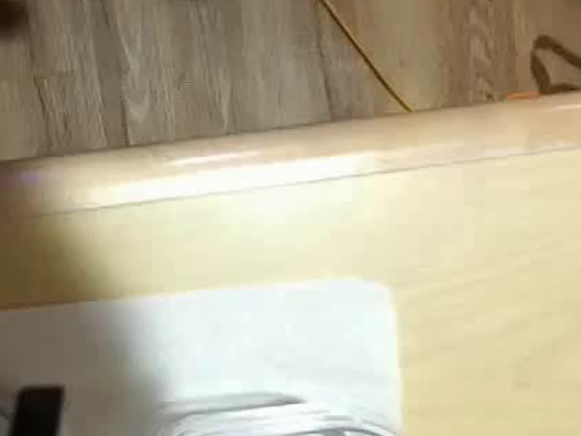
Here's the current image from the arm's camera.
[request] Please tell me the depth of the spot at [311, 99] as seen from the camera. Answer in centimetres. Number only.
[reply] 128
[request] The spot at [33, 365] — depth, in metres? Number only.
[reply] 0.46
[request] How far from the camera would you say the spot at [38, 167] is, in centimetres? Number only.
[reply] 46
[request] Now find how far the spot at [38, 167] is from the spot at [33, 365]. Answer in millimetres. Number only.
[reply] 93
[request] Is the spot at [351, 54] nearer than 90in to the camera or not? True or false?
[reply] True.
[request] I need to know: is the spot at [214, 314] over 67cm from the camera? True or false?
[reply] False.
